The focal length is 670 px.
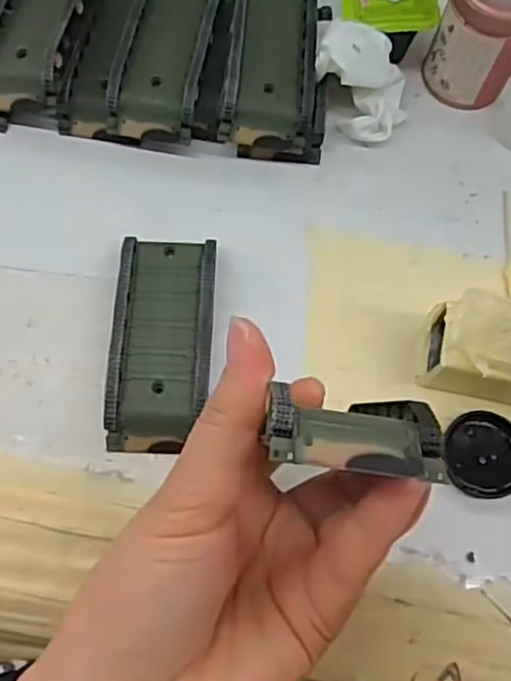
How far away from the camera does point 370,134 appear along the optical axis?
0.337 meters

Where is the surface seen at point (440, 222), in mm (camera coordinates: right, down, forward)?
(93, -59, 334)

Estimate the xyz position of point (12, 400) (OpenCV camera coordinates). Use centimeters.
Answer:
(-10.8, 2.7, 29.6)

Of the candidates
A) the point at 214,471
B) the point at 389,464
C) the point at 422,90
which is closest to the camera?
the point at 389,464

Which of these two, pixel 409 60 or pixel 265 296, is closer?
pixel 265 296

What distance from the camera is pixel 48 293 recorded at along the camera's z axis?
312 mm

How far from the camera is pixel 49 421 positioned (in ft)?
0.966

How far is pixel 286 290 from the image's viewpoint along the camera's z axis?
0.316 m

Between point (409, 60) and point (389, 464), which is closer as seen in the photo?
point (389, 464)

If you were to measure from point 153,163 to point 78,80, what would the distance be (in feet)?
0.199

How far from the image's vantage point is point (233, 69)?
0.314 meters

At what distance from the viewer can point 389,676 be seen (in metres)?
0.268

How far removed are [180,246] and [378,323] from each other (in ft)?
0.327

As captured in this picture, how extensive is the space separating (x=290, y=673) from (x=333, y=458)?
2.97 inches

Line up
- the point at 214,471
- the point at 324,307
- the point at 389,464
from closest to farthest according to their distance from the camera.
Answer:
1. the point at 389,464
2. the point at 214,471
3. the point at 324,307

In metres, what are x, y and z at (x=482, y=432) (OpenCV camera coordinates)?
(0.100, 0.040, 0.298)

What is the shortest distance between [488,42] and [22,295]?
0.252 m

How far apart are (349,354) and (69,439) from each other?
13.0 cm

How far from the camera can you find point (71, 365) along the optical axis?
0.303 meters

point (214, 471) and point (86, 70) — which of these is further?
point (86, 70)

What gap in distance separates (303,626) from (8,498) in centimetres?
13.8

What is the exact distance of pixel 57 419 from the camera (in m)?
0.295

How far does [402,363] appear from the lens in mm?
305
